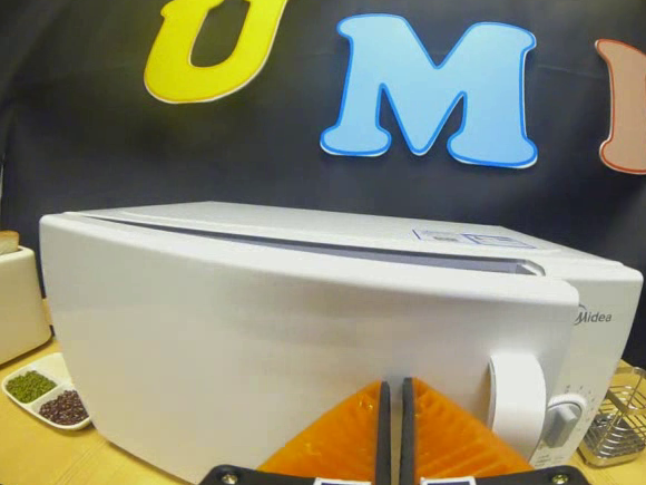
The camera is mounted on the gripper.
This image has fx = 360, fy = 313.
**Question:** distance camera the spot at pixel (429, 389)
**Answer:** about 12.5cm

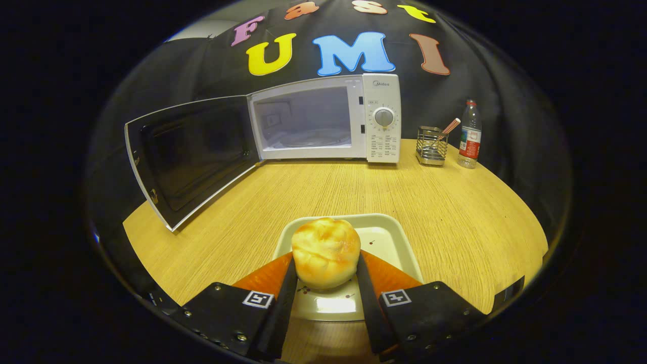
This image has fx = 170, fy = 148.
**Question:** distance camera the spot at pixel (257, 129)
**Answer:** about 39.5cm

